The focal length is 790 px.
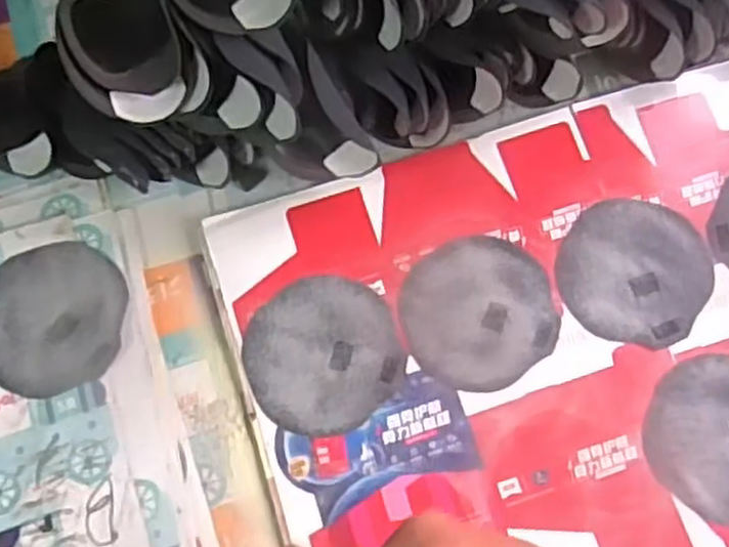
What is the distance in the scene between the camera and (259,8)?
2.105 feet

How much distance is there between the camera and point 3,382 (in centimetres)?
77.7

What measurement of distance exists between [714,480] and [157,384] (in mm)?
529

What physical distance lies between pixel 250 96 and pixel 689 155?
451mm

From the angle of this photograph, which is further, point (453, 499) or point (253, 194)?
point (253, 194)

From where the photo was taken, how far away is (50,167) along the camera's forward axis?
852 millimetres

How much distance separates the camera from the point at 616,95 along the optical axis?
83.7cm

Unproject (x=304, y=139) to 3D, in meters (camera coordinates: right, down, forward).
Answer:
(-0.056, -0.126, 0.749)

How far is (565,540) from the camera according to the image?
2.285 ft

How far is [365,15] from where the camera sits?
70.3cm

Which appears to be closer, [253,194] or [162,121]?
[162,121]

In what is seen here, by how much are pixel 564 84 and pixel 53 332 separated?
57.0cm

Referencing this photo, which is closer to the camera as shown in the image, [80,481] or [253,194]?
[80,481]

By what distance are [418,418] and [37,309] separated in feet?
1.277

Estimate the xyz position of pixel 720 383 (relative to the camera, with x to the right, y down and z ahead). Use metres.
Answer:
(0.337, 0.104, 0.728)

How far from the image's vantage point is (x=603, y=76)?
2.792ft

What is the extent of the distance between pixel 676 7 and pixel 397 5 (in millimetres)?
302

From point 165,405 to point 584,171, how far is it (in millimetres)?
477

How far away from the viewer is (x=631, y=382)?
73.6 cm

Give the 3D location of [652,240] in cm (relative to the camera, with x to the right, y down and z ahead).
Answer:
(29.1, -3.4, 78.0)

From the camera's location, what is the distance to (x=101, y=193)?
2.730 feet
